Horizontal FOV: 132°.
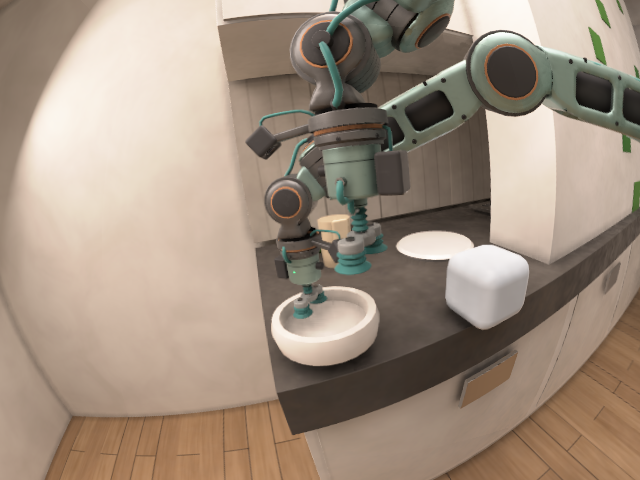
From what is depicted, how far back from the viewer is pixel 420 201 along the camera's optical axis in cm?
120.9

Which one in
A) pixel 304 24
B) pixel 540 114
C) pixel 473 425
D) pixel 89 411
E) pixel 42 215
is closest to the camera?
pixel 304 24

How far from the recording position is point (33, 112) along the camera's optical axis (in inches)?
26.90

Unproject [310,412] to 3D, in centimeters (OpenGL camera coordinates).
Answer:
(-1.5, -27.7, -38.7)

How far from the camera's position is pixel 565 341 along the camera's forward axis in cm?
70.7

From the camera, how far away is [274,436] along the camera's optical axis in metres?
1.116

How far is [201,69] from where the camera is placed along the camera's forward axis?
0.888m

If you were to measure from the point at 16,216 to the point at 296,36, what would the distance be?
157.3 cm

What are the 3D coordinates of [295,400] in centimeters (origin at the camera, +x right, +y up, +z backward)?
(-3.7, -24.3, -37.2)

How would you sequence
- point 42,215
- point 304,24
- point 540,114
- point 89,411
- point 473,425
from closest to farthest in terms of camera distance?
1. point 304,24
2. point 540,114
3. point 473,425
4. point 42,215
5. point 89,411

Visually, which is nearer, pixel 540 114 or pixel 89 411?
pixel 540 114

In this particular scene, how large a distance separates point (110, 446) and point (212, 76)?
1950 mm

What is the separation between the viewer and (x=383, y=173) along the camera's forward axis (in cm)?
21.3

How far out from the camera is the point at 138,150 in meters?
0.904

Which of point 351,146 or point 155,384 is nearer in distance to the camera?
point 351,146

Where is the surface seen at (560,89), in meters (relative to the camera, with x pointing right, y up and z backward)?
(0.251, 0.157, -0.182)

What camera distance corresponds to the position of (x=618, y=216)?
70.7cm

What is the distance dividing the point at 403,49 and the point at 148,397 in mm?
1761

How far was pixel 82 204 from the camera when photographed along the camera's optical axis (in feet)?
2.885

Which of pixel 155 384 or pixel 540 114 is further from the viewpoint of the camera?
pixel 155 384

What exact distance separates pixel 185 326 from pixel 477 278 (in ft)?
3.910

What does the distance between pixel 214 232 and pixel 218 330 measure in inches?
18.23

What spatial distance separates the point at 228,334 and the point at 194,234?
1.614ft
